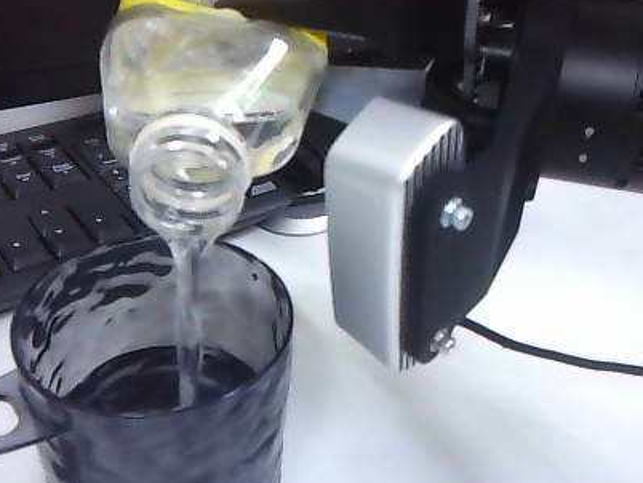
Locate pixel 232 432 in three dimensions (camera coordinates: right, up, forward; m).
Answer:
(-0.024, -0.051, 0.195)

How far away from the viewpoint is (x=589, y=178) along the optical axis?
0.709 ft

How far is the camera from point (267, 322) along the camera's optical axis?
0.231 m

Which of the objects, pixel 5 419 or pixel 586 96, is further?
pixel 5 419

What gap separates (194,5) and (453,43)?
0.083m

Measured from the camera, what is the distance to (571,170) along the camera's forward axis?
0.216 metres

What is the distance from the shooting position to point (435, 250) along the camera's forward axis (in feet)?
0.523

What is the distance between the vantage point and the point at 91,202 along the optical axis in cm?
36.9

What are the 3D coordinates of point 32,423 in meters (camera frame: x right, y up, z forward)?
(-0.075, -0.047, 0.195)

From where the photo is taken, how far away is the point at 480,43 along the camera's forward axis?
0.641 ft

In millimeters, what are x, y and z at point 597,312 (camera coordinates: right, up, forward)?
(143, -37, 368)

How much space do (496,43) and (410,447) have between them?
16.9 cm

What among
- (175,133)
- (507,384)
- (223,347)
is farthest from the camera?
(507,384)

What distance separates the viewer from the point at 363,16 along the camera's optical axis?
8.19 inches

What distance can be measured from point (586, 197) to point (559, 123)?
0.273 meters

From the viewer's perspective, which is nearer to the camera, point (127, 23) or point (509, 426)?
point (127, 23)

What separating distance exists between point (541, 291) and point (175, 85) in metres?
0.246

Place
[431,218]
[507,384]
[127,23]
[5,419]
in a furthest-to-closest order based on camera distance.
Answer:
[507,384]
[5,419]
[127,23]
[431,218]

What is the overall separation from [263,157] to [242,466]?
0.090 metres

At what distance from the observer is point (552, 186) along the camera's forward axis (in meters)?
0.467

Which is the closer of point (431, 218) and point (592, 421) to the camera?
point (431, 218)

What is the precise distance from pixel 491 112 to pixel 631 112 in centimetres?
4.0

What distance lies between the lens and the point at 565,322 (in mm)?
361
